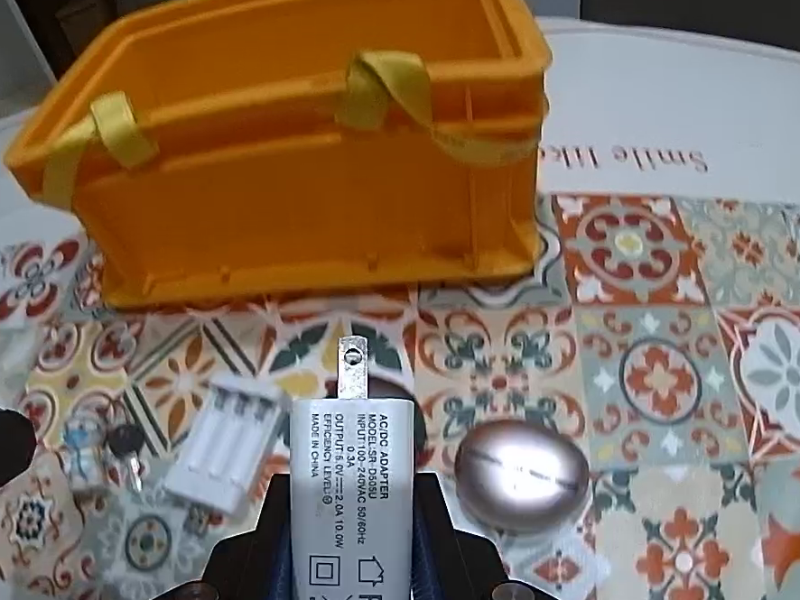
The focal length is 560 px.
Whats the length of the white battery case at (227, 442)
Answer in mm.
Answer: 74 millimetres
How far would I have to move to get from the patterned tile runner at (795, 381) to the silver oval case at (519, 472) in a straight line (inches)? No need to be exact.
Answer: 7 inches
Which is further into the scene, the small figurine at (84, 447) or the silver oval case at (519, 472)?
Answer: the small figurine
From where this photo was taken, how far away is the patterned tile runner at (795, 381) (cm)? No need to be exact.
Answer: 25 centimetres
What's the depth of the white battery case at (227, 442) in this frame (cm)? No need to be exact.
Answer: 30 centimetres
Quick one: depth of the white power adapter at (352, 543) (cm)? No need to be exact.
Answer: 9 centimetres
